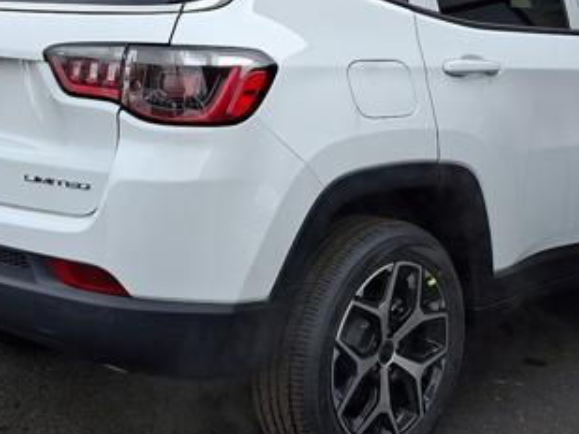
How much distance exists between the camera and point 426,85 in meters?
3.41

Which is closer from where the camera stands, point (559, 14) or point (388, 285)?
point (388, 285)

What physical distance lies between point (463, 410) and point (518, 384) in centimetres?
34

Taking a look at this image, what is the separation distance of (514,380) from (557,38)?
1295 mm

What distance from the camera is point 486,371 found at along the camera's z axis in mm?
4419

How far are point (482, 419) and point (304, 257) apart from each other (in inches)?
46.8

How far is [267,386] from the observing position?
3.25 m

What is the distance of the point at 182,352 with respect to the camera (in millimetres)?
2994

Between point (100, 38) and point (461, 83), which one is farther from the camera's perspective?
point (461, 83)

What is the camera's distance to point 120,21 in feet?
9.76

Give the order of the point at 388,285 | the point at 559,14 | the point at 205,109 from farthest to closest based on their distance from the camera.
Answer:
1. the point at 559,14
2. the point at 388,285
3. the point at 205,109

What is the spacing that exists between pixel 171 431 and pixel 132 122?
1.33 metres

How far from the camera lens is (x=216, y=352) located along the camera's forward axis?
3.02 meters

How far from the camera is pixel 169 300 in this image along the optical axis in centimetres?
297

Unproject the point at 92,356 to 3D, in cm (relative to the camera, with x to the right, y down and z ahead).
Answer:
(-52, 37, 305)

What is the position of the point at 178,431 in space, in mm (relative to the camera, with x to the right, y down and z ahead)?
(-365, 708, 3845)

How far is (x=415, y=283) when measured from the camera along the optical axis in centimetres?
350

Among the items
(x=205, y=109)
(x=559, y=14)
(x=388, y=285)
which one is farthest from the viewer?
(x=559, y=14)

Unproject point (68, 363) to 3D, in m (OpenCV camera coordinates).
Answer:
(-0.84, 0.56, 4.40)

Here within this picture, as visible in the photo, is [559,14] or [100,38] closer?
[100,38]

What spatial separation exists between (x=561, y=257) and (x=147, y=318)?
1.73m

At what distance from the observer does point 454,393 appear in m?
4.18

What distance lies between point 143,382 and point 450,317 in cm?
124
